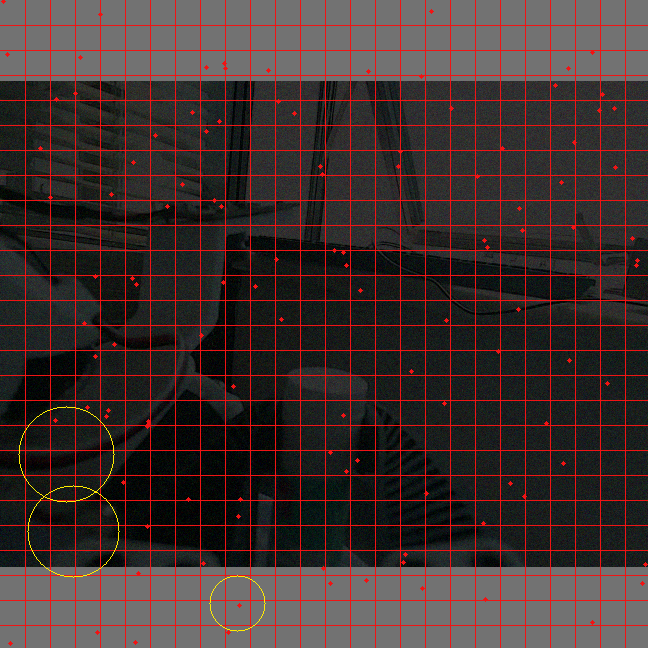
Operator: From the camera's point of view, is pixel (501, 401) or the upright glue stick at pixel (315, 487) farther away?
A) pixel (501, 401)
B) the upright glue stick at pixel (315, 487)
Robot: A)
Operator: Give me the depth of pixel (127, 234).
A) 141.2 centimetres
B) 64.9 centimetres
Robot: B)
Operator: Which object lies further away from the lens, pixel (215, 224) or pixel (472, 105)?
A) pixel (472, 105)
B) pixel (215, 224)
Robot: A)
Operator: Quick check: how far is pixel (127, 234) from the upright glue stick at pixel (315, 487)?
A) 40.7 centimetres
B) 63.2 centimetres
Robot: B)
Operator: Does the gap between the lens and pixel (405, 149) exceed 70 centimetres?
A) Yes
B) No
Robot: A)
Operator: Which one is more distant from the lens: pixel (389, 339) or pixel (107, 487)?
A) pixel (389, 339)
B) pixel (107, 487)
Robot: A)
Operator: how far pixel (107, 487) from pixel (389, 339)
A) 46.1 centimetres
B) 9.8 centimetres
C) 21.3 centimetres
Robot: A)
